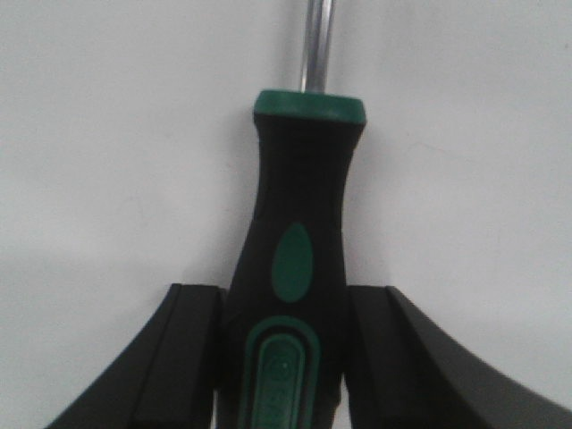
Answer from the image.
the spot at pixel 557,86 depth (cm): 11.8
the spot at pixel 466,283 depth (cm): 12.7
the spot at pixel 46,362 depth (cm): 12.6
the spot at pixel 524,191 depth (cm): 12.3
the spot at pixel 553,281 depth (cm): 12.7
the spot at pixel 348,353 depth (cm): 9.9
